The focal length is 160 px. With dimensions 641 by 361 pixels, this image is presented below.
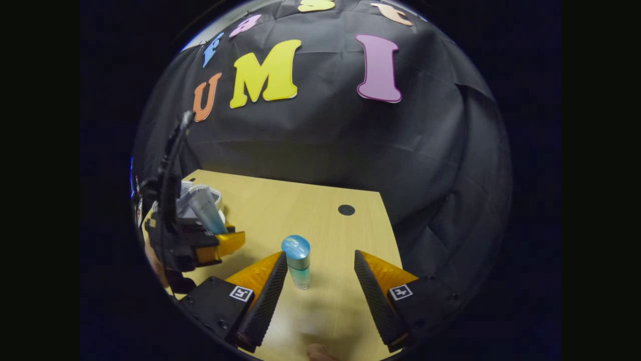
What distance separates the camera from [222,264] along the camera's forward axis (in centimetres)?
27.6

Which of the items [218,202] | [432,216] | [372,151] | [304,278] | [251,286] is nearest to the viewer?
[251,286]

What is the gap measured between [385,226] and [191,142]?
44.95 inches

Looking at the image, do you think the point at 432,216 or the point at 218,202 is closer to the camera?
the point at 218,202

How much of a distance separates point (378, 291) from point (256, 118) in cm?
66.9

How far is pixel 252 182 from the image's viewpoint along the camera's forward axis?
645 millimetres

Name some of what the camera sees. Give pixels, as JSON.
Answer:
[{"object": "case", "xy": [213, 193]}]

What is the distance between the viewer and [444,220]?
640 millimetres

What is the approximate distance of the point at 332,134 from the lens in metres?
0.55

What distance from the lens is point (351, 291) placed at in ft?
0.84

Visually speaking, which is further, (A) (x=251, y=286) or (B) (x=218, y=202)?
(B) (x=218, y=202)

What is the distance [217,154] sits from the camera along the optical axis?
682 mm

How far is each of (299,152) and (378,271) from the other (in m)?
0.57

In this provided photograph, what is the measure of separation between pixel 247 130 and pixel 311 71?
1.222ft

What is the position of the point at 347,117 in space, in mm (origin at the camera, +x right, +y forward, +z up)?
(88, 507, 263)

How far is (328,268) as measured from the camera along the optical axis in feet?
1.03

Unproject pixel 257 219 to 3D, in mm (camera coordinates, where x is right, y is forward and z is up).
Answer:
(-201, 441, -126)

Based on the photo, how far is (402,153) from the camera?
55.7 centimetres
